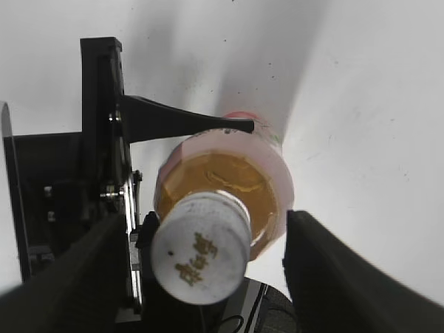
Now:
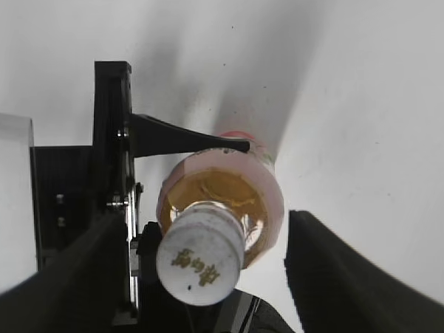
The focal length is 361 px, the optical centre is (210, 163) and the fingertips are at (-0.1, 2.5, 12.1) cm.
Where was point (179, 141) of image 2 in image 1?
[177, 123]
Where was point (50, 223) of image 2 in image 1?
[40, 217]
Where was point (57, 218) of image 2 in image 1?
[47, 212]
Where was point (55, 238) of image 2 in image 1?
[46, 234]
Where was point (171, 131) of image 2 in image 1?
[167, 112]
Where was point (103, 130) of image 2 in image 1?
[93, 114]
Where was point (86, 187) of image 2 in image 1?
[76, 178]
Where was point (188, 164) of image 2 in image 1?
[186, 147]
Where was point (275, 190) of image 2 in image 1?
[284, 173]
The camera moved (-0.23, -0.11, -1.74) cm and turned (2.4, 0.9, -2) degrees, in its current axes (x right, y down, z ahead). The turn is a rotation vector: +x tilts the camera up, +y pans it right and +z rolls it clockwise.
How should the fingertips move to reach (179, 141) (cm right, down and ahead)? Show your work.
Match in image 1: (177, 123)
Lens distortion: small
With the camera's turn undone = (177, 123) rotated by (-2.4, -0.9, 2) degrees = (173, 137)
Shift in x = 173 − 179 = -6 px, too small to triangulate
Depth ≈ 20.7 cm
Right of the camera = (x − centre x) × depth / focal length = (179 − 210) × 20.7 / 361 = -1.8 cm
Down from the camera = (y − centre y) × depth / focal length = (141 − 163) × 20.7 / 361 = -1.3 cm
From the fingertips = (right, down, depth) − fingertips = (-1.8, -1.3, 20.7) − (-0.1, 2.5, 12.1) = (-1.7, -3.8, 8.6) cm
If I closed now, would that point be between the fingertips? no
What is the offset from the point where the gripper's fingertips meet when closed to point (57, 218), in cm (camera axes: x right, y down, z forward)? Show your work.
Match in image 1: (47, 212)
Lens distortion: small
With the camera's turn undone = (47, 212) rotated by (-2.4, -0.9, 2) degrees = (37, 222)
Shift in x = 37 − 57 = -20 px
Pixels from centre = 37 − 210 = -173 px
Depth = (focal length × move right − pixels from centre × move ahead) / shift = (361 × (-0.23) − (-173) × (-1.74)) / (-20) = (-83.03 − 301.02) / (-20) = -384.05 / (-20) = 19.2 cm
Right of the camera = (x − centre x) × depth / focal length = (57 − 210) × 19.2 / 361 = -8.1 cm
Down from the camera = (y − centre y) × depth / focal length = (218 − 163) × 19.2 / 361 = 2.9 cm
From the fingertips = (right, down, depth) − fingertips = (-8.1, 2.9, 19.2) − (-0.1, 2.5, 12.1) = (-8.0, 0.4, 7.1) cm
If I closed now, would that point be between the fingertips? no
